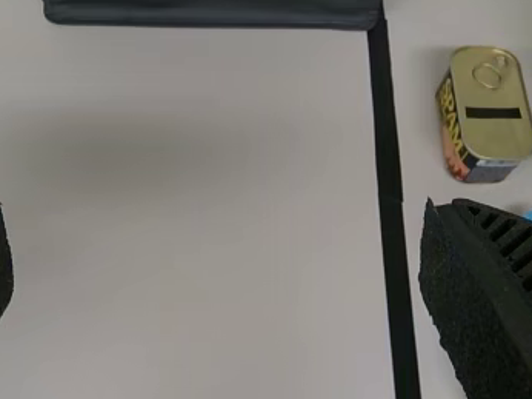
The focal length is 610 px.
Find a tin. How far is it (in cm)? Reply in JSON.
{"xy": [489, 127], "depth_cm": 45.1}
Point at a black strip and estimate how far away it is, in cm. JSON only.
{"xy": [379, 57], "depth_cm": 53.3}
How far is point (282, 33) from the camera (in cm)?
54.2
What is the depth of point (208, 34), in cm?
54.0
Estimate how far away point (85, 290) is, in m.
0.44
